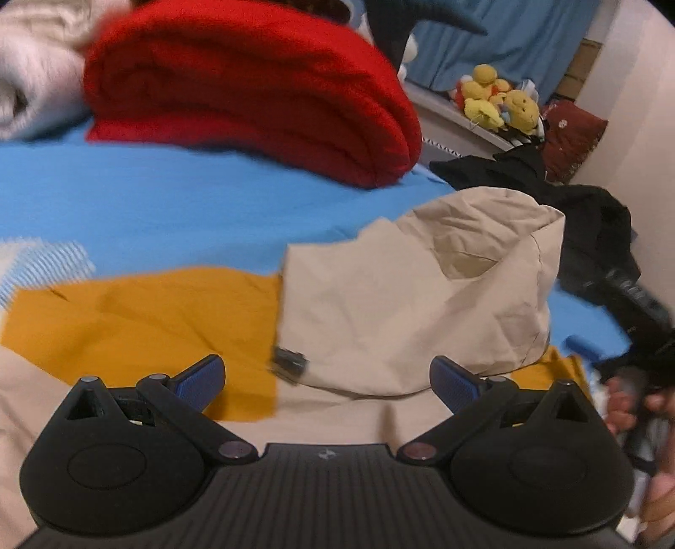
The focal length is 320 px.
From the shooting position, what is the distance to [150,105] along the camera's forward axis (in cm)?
36.0

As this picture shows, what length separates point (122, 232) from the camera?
0.881 feet

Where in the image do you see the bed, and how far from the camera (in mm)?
(168, 202), 324 mm

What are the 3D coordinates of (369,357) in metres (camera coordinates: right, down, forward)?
(0.028, 0.055, 0.226)

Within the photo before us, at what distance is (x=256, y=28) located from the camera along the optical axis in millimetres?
285

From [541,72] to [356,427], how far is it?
2.104m

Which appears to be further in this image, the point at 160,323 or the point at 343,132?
the point at 343,132

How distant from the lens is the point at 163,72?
0.317 meters

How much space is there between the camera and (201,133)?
40.4 cm

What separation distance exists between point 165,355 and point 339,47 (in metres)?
0.411

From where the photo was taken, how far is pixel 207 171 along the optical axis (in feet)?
1.301

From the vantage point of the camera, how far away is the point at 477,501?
0.042 meters

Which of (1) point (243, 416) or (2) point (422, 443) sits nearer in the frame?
(2) point (422, 443)

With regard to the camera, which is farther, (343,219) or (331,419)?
(343,219)

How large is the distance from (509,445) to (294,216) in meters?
0.359

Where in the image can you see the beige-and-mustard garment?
(405, 295)

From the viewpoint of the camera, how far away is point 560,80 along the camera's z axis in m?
1.231

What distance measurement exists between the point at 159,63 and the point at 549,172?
1.355 m

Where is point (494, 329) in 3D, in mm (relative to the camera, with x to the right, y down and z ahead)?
(133, 38, 230)
